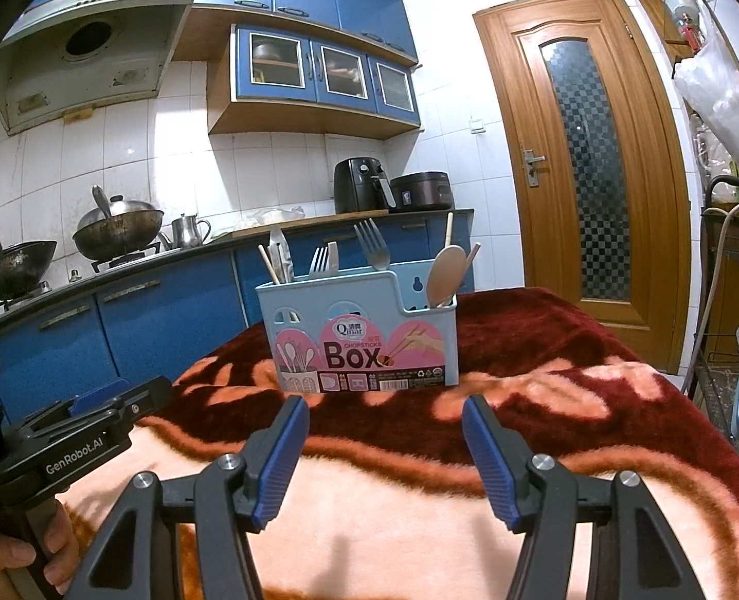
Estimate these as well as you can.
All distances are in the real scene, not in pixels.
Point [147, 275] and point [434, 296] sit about 0.678 meters from each other.
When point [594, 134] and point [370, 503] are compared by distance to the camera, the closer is point [370, 503].
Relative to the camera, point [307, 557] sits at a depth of 0.115 meters.
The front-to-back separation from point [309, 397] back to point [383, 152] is 1.535 meters.
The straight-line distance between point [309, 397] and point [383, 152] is 1.845 meters.
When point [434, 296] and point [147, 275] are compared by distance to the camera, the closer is point [434, 296].
